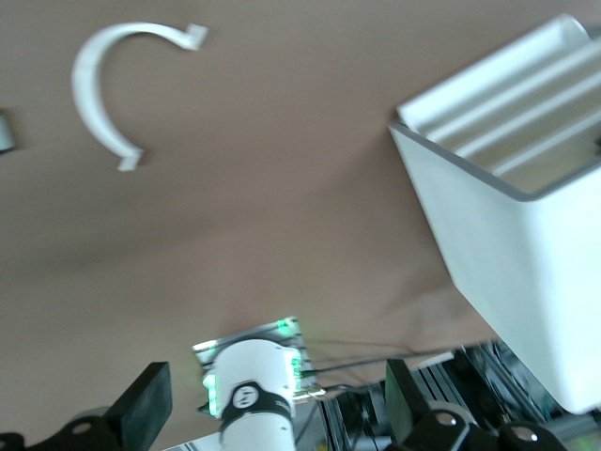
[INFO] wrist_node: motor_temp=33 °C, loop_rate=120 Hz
Please tell me the depth of the spot at (526, 272) as seen from the camera. (in inches) Number only. -> 13.2
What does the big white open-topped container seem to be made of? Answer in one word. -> Plastic
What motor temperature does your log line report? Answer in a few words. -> 33 °C
How far is the spot at pixel (186, 393) to the spot at (526, 272)? (in inches) Number only. -> 25.1
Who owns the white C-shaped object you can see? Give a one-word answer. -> Unknown
For the log: distance between the spot at pixel (567, 203) and the spot at pixel (157, 207)? (in inches) Number only. -> 18.8
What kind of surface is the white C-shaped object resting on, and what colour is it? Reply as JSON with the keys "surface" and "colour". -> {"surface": "plain flat surface", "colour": "brown"}
